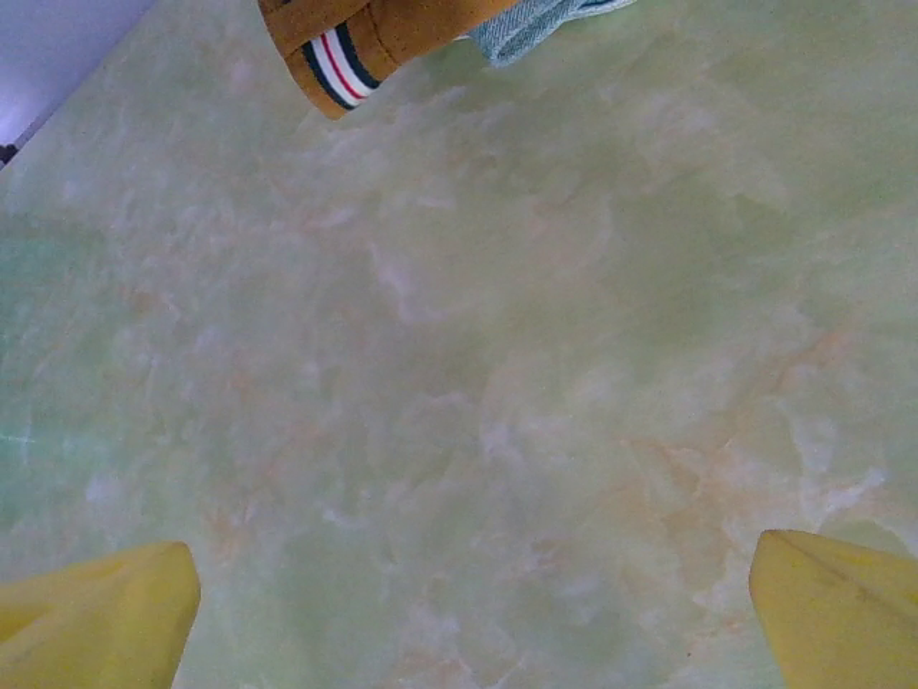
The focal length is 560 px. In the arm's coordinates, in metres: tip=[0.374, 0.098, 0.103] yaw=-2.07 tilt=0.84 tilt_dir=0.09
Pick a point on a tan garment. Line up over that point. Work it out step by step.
Tan garment: at (339, 46)
Going straight down, the gripper lands at: (630, 523)
Offset right in the picture ≈ -0.058 m
Offset up in the picture ≈ 0.147 m
Picture right, in the arm's axes = (cos(yaw), sin(yaw)) = (cos(-2.07), sin(-2.07)) = (-0.479, -0.878)
Picture up, in the arm's axes = (-sin(yaw), cos(yaw)) = (0.878, -0.479)
Move = offset right × picture right + offset up × picture up = -0.058 × (-0.479, -0.878) + 0.147 × (0.878, -0.479) = (0.157, -0.019) m
New position = tip + move = (0.374, 0.098) + (0.157, -0.019) = (0.531, 0.079) m
Length of the move = √(0.157² + (-0.019)²) = 0.158 m
Lined up to begin with (within 0.02 m)? 0.158 ≥ 0.02, so no
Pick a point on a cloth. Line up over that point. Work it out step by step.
Cloth: at (521, 27)
Going straight down, the gripper lands at: (630, 523)
Offset right in the picture ≈ -0.008 m
Offset up in the picture ≈ 0.150 m
Picture right, in the arm's axes = (cos(yaw), sin(yaw)) = (cos(-2.07), sin(-2.07)) = (-0.479, -0.878)
Picture up, in the arm's axes = (-sin(yaw), cos(yaw)) = (0.878, -0.479)
Move = offset right × picture right + offset up × picture up = -0.008 × (-0.479, -0.878) + 0.150 × (0.878, -0.479) = (0.136, -0.065) m
New position = tip + move = (0.374, 0.098) + (0.136, -0.065) = (0.510, 0.033) m
Length of the move = √(0.136² + (-0.065)²) = 0.151 m
Lined up to begin with (within 0.02 m)? 0.151 ≥ 0.02, so no
